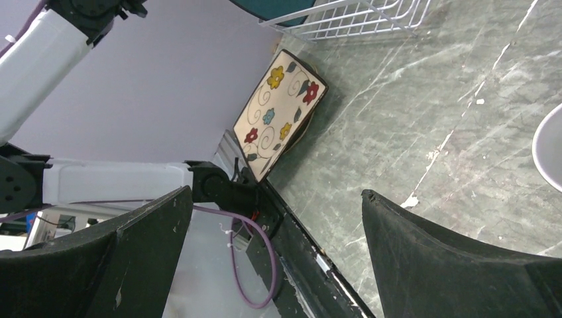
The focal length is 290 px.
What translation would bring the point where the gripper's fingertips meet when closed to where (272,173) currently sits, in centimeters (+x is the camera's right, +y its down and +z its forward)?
(-2.1, 1.2, 41.6)

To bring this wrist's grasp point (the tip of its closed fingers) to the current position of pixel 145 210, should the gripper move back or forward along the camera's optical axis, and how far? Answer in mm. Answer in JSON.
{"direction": "back", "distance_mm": 43}

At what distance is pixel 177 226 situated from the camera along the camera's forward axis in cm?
12.9

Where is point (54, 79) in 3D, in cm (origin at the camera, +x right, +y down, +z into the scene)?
(-30.1, -10.1, 36.9)

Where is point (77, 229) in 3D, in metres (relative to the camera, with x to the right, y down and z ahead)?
(-0.582, 0.200, 0.792)

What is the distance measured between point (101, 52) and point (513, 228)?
75.7cm

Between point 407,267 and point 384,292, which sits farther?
point 384,292

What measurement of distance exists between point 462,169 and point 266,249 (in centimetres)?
33.6

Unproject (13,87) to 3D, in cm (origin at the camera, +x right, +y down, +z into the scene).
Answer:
(-33.6, -8.7, 35.1)

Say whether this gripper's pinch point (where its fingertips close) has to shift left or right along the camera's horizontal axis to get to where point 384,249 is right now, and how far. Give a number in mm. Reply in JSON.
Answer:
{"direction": "right", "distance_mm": 44}

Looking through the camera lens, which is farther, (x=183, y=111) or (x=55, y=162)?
(x=183, y=111)

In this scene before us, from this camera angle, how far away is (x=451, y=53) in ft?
1.10

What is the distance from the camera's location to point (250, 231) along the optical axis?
0.56m

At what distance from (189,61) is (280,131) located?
1.113ft

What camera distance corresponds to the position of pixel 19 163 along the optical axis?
349 millimetres

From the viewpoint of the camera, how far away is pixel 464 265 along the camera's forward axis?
0.203 ft

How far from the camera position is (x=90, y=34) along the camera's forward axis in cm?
37.5

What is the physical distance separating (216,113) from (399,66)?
0.52 m

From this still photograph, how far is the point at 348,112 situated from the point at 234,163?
0.34m

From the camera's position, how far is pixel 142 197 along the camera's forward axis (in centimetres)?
44.5

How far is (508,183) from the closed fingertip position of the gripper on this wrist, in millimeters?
231

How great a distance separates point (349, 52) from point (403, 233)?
444 mm

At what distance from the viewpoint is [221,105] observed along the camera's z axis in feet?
2.54

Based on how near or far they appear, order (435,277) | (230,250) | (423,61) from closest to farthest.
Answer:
1. (435,277)
2. (423,61)
3. (230,250)

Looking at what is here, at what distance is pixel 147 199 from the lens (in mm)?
450

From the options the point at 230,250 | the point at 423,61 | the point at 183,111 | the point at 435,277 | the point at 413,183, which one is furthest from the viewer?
the point at 183,111

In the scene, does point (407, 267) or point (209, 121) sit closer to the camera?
point (407, 267)
